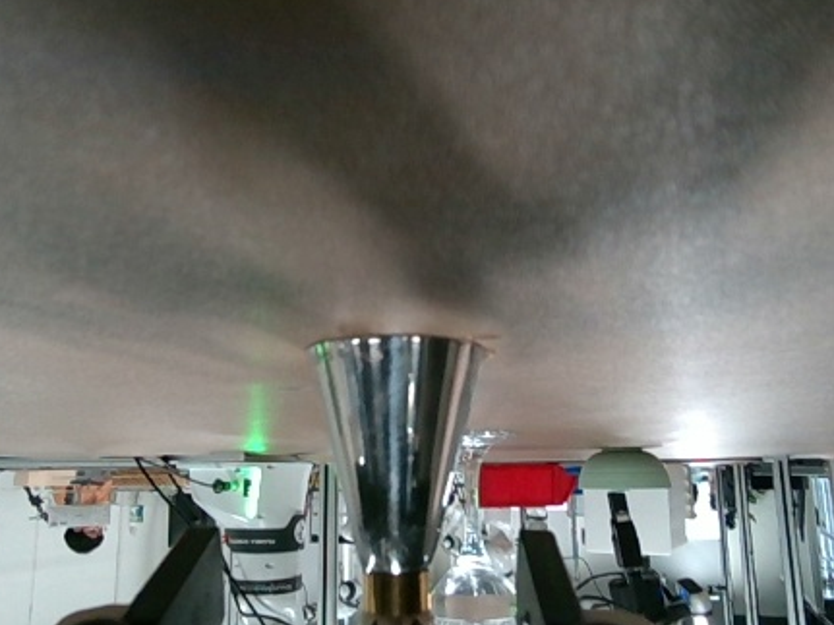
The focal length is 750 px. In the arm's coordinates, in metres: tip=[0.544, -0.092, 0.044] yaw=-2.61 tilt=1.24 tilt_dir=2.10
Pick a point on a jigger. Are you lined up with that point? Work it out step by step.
Jigger: pixel (395, 475)
Where the gripper would land if lowered straight down: (367, 591)
Error right in the image ≈ 0.007 m
Error up in the image ≈ 0.014 m
Image right, in the arm's axes = (cos(yaw), sin(yaw)) = (cos(-2.61), sin(-2.61)) = (-0.862, -0.507)
Image up, in the arm's axes = (-sin(yaw), cos(yaw)) = (0.507, -0.862)
Move = error right × image right + error up × image up = 0.007 × (-0.862, -0.507) + 0.014 × (0.507, -0.862) = (0.001, -0.016) m
New position = tip + move = (0.544, -0.092) + (0.001, -0.016) = (0.545, -0.108) m
Distance to move = √(0.001² + (-0.016)²) = 0.016 m
Lined up (within 0.02 m)? 0.016 < 0.02, so yes
